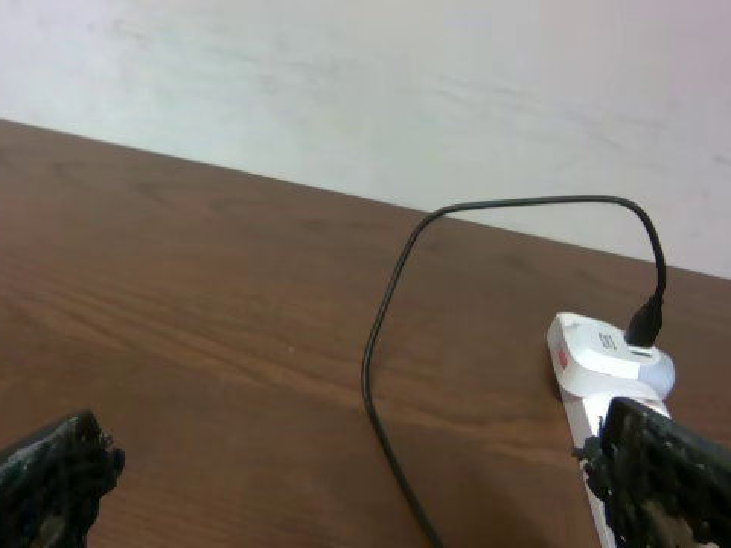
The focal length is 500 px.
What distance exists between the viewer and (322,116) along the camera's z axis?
22.45 inches

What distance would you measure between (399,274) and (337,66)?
24.9 centimetres

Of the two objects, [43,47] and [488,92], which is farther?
[43,47]

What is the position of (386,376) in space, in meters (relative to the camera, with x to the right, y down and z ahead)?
(0.014, 0.072, 0.347)

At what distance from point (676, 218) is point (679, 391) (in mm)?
242

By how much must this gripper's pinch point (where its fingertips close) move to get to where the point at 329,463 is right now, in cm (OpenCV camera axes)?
(-1.6, 7.4, 18.6)

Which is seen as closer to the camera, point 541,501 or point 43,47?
point 541,501

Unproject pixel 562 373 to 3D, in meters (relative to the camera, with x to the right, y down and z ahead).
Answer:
(0.135, 0.069, 0.347)

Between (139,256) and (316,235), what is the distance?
170 mm

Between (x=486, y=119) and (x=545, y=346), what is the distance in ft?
0.865

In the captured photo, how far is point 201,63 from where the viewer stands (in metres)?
0.562

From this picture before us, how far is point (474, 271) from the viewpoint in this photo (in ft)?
1.618

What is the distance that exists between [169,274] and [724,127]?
0.553 meters

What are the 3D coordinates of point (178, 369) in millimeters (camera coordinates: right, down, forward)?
(-123, 63, 321)

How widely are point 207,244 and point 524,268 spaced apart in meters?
0.315

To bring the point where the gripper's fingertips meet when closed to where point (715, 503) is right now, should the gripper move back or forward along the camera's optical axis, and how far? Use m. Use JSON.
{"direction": "back", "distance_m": 0.027}

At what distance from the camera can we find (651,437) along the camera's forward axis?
0.268 feet

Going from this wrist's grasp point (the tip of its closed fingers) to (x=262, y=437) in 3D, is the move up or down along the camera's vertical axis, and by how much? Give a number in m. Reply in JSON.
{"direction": "down", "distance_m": 0.062}

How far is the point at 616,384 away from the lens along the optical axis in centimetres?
32.8

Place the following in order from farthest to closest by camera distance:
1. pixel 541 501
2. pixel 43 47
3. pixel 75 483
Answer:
pixel 43 47 > pixel 541 501 > pixel 75 483

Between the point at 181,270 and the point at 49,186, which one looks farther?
the point at 49,186

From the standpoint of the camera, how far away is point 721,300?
539 millimetres

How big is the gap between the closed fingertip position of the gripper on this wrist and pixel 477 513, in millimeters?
211

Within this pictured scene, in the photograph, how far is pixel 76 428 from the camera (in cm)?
8.1

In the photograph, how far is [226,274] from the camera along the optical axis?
42.1 cm

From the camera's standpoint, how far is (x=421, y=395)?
13.29 inches

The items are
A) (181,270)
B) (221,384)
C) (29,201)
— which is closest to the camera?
(221,384)
